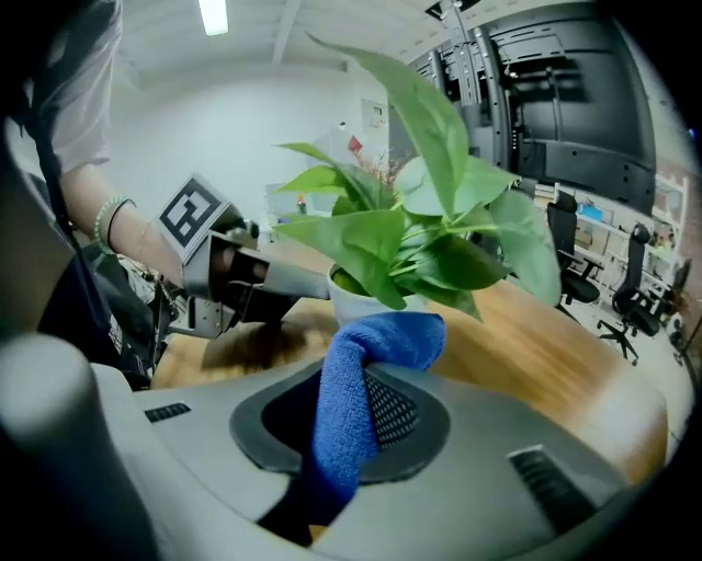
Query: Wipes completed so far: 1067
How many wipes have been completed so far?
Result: 1067 wipes
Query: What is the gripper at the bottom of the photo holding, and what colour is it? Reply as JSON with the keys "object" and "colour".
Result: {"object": "cloth", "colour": "blue"}
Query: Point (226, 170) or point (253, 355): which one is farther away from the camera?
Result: point (226, 170)
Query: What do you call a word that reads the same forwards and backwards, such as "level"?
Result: A palindrome
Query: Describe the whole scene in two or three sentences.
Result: A gripper's fisheye camera looks across a wooden table at a leafy green plant in a white pot, with a blue cloth in front of it. On the left, a person's arm reaches in with a second gripper that carries a black and white square marker. Behind the table is a bright room with black office chairs, shelves and a large dark panel on a stand.
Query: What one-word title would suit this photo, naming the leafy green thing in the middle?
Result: Houseplant
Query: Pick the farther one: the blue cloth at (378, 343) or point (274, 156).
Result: point (274, 156)
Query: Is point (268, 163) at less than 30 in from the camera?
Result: no
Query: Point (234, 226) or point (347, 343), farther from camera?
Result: point (234, 226)
